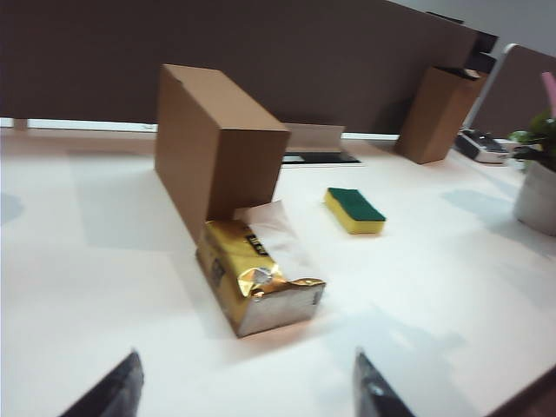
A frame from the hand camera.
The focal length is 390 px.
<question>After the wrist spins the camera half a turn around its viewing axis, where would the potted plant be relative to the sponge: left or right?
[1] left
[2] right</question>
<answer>[1]</answer>
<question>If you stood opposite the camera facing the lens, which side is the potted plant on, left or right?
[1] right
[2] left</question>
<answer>[2]</answer>
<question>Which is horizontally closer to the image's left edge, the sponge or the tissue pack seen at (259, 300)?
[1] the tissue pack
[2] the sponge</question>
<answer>[1]</answer>
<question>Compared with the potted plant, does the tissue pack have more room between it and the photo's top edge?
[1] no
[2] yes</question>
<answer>[2]</answer>
